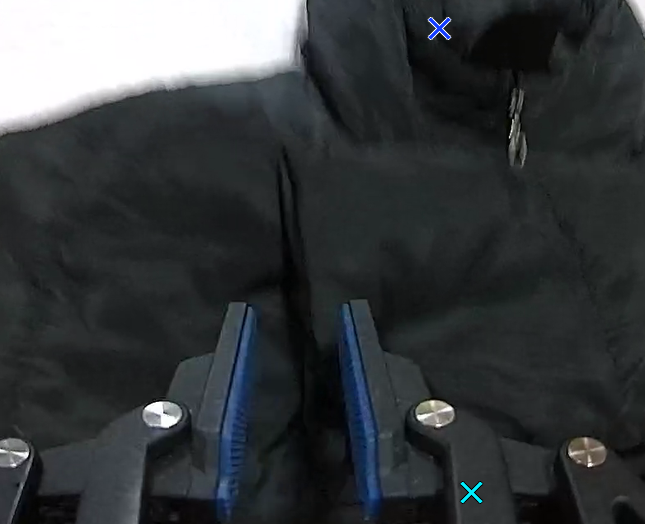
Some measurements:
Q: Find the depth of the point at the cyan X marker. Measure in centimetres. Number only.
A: 6.5
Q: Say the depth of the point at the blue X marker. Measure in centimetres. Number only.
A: 25.8
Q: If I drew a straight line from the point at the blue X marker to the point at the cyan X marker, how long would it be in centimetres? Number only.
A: 25.6
